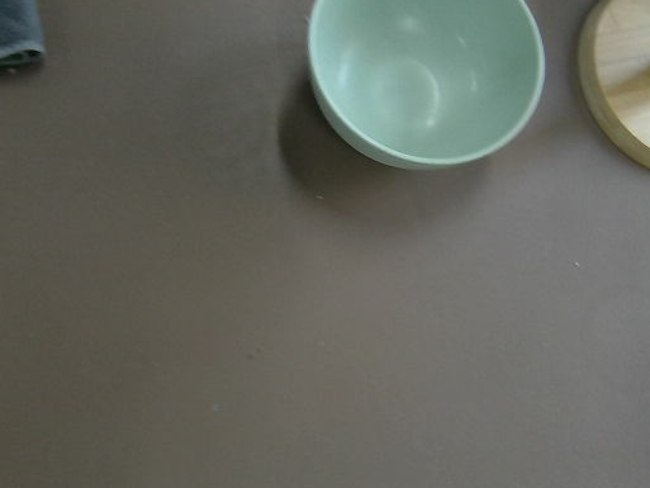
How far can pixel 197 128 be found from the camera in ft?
1.143

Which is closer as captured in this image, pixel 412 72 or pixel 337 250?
pixel 337 250

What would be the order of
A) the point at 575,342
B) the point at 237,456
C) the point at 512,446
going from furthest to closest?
the point at 575,342 > the point at 512,446 > the point at 237,456

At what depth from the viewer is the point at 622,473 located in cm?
35.3

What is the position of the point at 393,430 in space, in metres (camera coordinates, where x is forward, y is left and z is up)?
(0.332, -0.039, -0.106)

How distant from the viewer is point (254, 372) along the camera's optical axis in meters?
0.324

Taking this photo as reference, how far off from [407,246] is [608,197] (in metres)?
0.143

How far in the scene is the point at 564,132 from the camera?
1.302 feet

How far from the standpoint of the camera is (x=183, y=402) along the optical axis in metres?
0.313

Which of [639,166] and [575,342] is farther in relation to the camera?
[639,166]

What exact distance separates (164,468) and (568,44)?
0.374m

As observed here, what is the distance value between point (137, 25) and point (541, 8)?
0.891ft

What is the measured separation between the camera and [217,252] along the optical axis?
0.334 metres

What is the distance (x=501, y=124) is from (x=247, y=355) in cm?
19.1

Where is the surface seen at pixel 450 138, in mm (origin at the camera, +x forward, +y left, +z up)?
(353, -74, 62)

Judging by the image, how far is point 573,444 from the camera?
35.0cm

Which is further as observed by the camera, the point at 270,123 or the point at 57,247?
the point at 270,123

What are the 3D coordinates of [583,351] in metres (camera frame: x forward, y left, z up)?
(0.365, -0.158, -0.066)

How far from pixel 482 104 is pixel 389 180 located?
6.9cm

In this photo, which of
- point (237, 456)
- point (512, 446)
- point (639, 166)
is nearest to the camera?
point (237, 456)

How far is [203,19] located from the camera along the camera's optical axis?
0.365m

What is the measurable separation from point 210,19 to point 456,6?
149mm

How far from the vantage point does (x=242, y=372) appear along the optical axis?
0.322 metres
